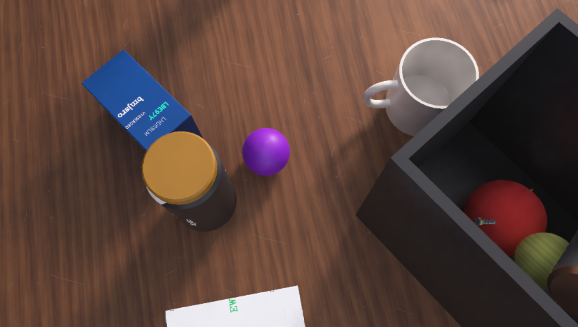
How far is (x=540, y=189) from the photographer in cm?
57.9

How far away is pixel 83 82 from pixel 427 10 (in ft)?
1.503

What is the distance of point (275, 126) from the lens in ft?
2.005

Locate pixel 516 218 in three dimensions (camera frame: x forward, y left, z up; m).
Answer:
(0.485, -0.232, -0.056)

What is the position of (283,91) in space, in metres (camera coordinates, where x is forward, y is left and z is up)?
(0.626, 0.008, 0.094)

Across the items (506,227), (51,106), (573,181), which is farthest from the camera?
(51,106)

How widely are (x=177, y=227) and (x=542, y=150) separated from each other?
42.7 centimetres

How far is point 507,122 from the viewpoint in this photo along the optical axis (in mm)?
546

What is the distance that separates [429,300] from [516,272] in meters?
0.220

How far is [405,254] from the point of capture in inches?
20.39

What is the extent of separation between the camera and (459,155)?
59.3 cm

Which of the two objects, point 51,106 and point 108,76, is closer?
point 108,76

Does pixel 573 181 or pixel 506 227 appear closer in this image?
pixel 506 227

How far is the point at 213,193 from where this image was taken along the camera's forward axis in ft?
1.475

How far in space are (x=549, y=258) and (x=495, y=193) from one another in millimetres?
85

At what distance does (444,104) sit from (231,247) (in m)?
0.324

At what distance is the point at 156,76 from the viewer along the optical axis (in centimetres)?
63.4

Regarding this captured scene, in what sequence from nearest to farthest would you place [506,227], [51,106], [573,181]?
[506,227] < [573,181] < [51,106]

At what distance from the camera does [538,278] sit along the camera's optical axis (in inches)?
17.77

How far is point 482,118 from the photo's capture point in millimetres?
579

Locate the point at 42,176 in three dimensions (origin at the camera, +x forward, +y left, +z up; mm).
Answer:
(594, 306, -17)

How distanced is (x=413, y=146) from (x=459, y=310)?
8.87 inches
